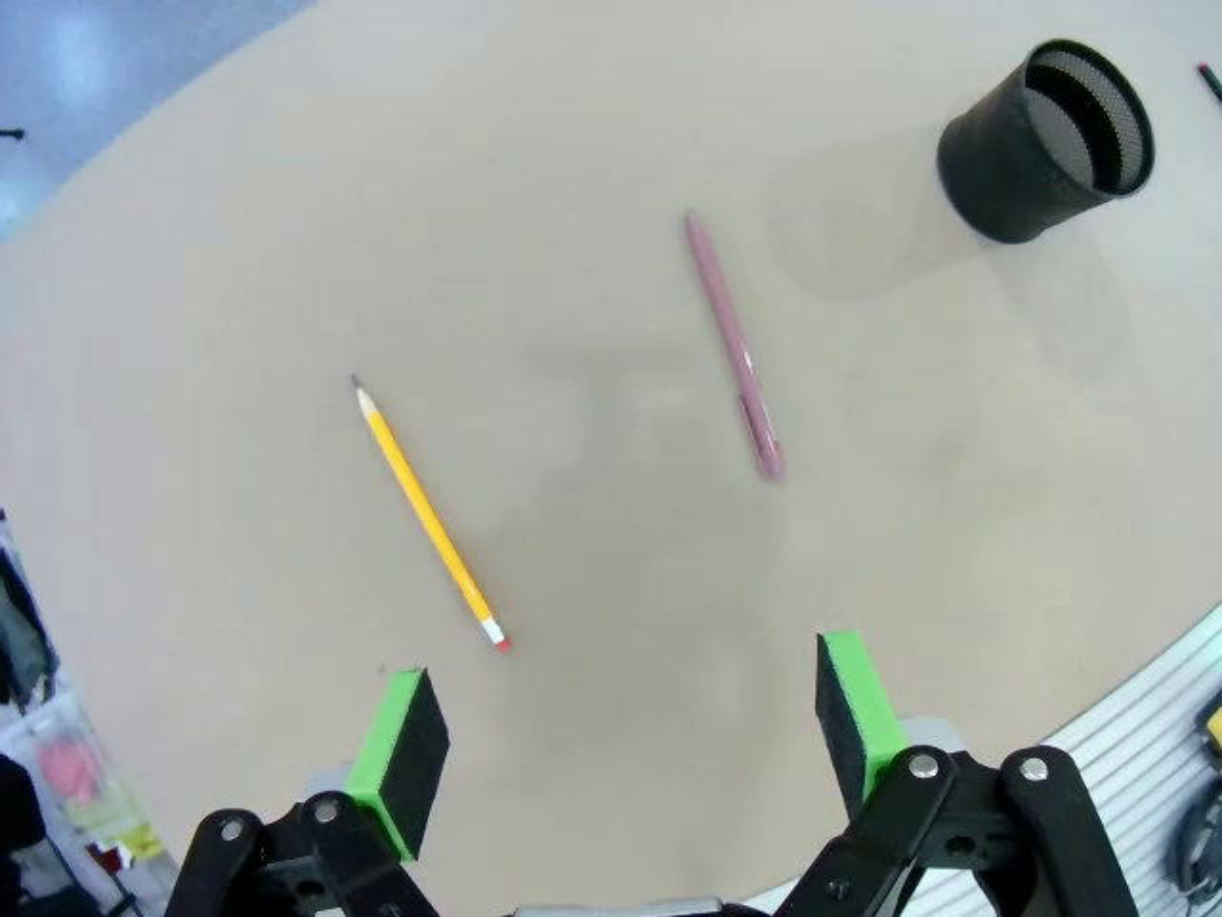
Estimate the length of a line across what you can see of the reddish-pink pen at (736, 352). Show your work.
Actual span ≈ 14.1 cm
Opposite edges: (694, 213), (775, 477)
Span in the image = √((775 - 694)² + (477 - 213)²) = 276 px
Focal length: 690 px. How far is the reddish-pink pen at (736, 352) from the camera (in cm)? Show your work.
Distance = focal length × actual span / span in the image = 690 × 14.1 / 276 = 35.2 cm
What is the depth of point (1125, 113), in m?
0.243
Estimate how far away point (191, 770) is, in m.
0.357
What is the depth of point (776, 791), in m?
0.355
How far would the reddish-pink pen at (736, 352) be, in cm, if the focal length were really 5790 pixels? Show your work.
Distance = focal length × actual span / span in the image = 5790 × 14.1 / 276 = 295.8 cm
